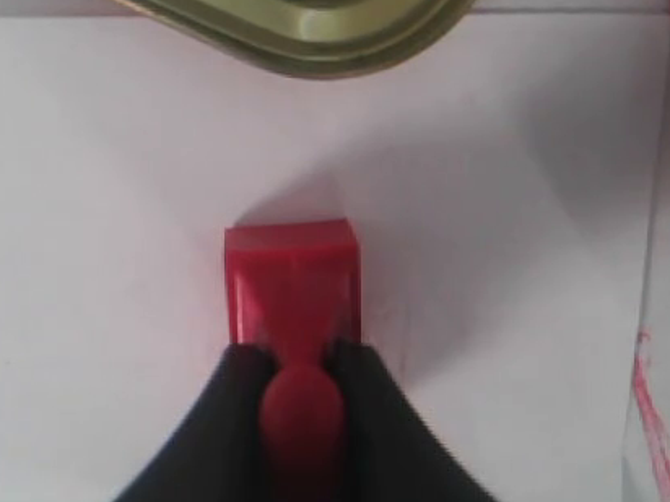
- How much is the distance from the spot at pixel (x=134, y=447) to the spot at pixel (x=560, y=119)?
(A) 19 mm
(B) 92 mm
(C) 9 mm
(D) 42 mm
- B
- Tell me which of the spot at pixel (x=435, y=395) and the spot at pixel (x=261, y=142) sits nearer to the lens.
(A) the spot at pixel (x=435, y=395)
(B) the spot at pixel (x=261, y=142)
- B
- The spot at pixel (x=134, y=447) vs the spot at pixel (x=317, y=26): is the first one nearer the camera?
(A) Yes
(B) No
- B
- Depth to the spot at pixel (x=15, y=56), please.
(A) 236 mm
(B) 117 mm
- B
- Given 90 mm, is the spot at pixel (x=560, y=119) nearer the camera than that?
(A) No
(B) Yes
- A
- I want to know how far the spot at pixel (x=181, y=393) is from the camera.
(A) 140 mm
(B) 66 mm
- A
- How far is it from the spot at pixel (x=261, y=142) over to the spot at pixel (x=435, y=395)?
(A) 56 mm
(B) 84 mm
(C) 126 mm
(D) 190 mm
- A
